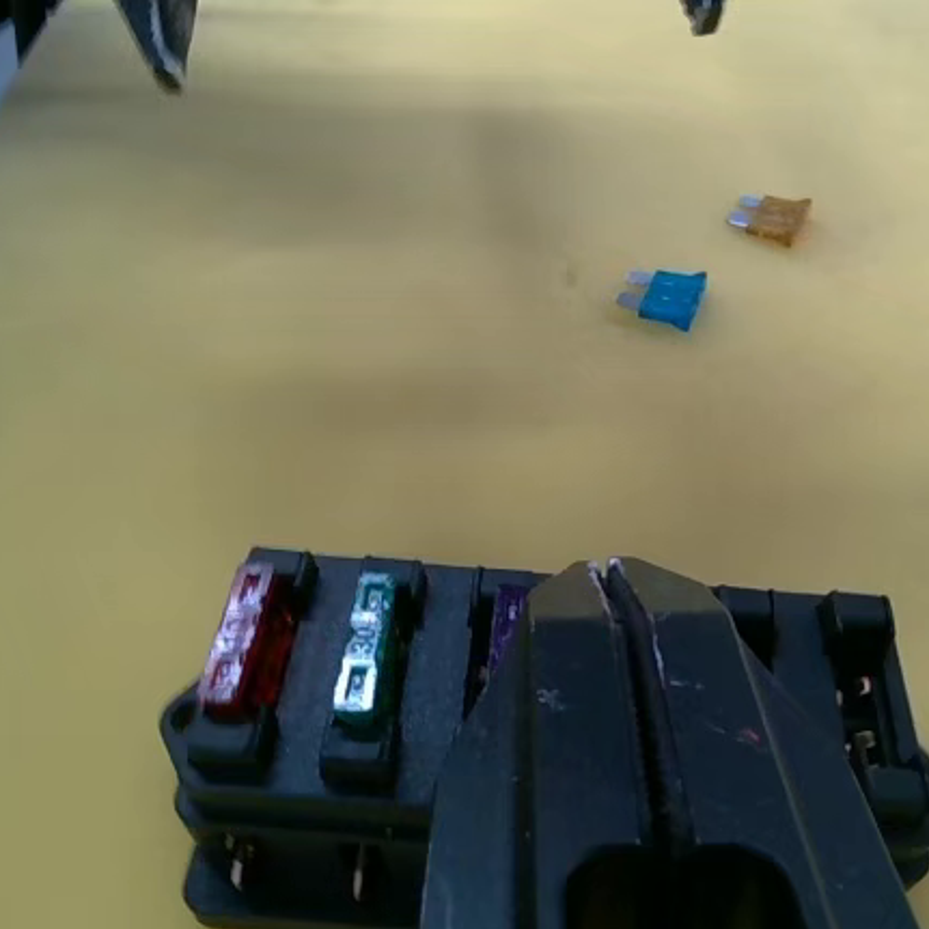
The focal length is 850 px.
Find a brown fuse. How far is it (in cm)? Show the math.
Position in the image: (772, 218)
Endpoints: (727, 217), (806, 223)
Apparent span = sqrt((806 - 727)^2 + (223 - 217)^2) = 79 px
Physical span ≈ 2.0 cm
Distance from the camera = focal length * physical span / apparent span = 850 * 2.0 / 79 = 21.5 cm
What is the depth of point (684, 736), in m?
0.064
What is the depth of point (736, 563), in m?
0.150
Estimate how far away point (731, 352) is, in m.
0.186
